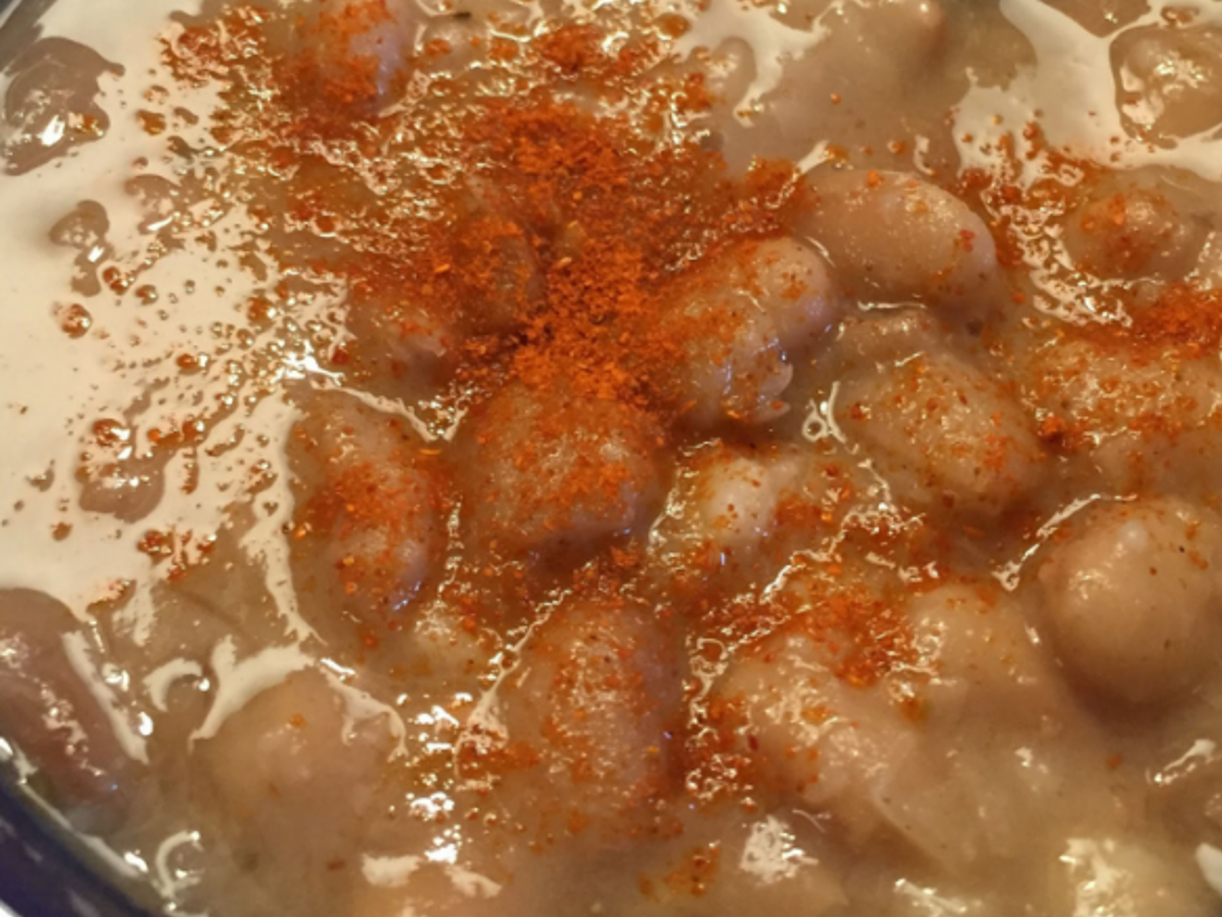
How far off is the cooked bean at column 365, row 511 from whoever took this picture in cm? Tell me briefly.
The camera is separated from the cooked bean at column 365, row 511 by 18.5cm.
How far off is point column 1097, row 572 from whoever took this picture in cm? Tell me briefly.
The camera is separated from point column 1097, row 572 by 18.3cm.
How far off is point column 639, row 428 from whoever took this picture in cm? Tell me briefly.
The camera is separated from point column 639, row 428 by 19.0cm.
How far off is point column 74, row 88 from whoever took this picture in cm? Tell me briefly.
The camera is separated from point column 74, row 88 by 20.4cm.
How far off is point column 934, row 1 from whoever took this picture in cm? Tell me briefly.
The camera is separated from point column 934, row 1 by 20.8cm.
